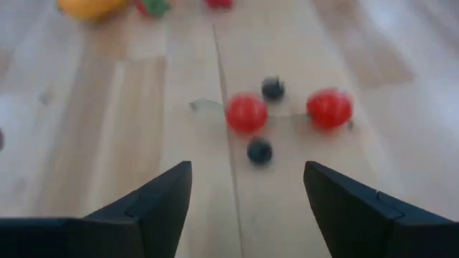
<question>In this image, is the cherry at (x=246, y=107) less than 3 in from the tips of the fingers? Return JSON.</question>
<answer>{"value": true}</answer>
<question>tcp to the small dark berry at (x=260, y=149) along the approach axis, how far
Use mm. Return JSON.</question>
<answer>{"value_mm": 33}</answer>
